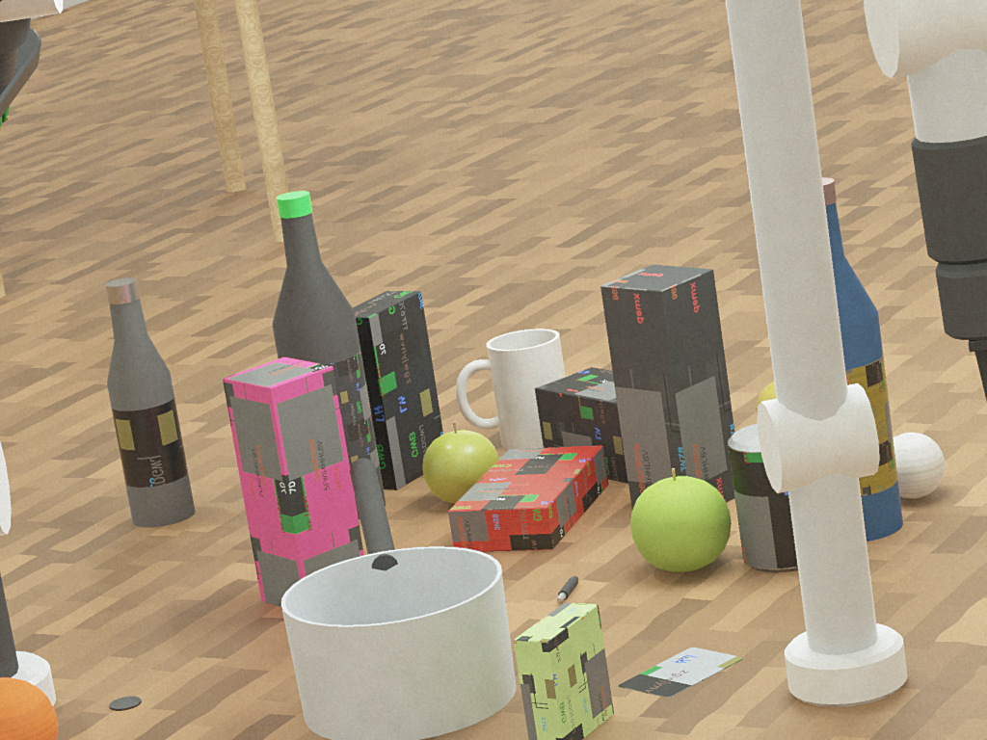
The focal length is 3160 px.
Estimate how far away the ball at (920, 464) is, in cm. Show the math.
Physical size ≈ 5.3 cm
Edges: (917, 433), (924, 496)
Size in pixels = √((924 − 917)² + (496 − 433)²) = 63 px
Distance = focal length × physical size ÷ size in pixels = 3160 × 5.3 ÷ 63 = 265.8 cm
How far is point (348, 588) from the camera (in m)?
2.48
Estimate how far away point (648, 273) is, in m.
2.77
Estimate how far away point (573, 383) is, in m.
2.94
